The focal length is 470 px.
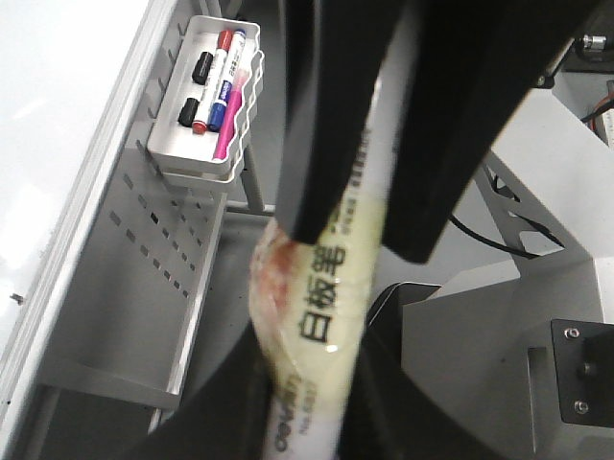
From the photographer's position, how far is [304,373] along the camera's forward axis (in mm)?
87

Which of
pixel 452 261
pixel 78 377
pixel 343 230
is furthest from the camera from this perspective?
pixel 452 261

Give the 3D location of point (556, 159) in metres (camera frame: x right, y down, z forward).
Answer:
(0.248, -0.051, 0.474)

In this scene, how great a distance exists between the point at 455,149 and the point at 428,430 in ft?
0.15

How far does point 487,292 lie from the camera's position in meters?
0.64

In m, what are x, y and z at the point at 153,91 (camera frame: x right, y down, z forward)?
(-0.163, -0.126, 0.501)

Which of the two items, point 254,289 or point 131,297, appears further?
point 131,297

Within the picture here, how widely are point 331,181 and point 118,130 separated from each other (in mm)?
287

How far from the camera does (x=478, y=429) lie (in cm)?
58.9

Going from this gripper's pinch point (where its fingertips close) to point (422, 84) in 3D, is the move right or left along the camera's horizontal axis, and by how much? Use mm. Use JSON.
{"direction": "right", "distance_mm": 21}

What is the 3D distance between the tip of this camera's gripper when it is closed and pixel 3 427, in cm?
21.9

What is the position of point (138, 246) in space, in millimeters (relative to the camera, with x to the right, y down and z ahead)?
(-179, 38, 503)

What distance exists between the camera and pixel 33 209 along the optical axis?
0.28m

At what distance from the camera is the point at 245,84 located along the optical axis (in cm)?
54.4

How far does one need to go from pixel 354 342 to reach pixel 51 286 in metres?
0.24

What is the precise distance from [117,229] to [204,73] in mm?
215

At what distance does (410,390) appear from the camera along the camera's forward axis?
0.08m

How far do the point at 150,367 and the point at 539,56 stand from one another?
0.59 metres

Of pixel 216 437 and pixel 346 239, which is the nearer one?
pixel 216 437

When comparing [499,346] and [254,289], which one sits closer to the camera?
[254,289]

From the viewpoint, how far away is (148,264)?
532 millimetres

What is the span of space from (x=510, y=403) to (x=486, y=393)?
0.06 metres

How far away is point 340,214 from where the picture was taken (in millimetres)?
85

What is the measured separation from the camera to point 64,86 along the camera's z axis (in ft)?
1.02

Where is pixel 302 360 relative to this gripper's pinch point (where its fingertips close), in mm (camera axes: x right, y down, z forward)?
(-1, -5, -29)

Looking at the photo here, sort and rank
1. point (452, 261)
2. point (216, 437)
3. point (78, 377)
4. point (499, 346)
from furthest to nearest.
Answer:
point (452, 261)
point (499, 346)
point (78, 377)
point (216, 437)

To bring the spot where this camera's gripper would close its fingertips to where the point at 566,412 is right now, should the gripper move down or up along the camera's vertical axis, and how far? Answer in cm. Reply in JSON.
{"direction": "down", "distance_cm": 10.4}
